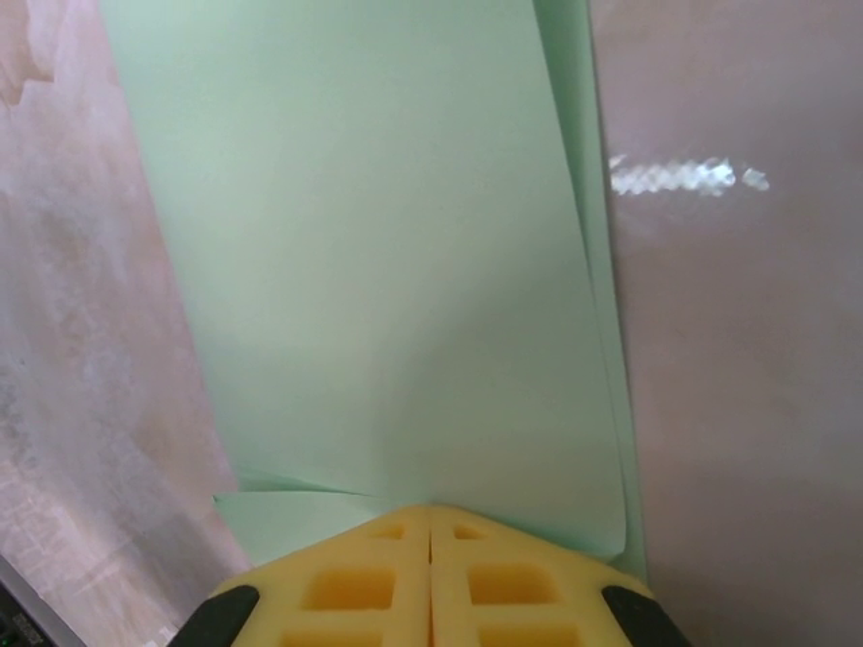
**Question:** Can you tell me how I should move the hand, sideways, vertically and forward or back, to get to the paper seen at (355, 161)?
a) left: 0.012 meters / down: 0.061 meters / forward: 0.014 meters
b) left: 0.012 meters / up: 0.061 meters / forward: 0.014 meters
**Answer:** b) left: 0.012 meters / up: 0.061 meters / forward: 0.014 meters

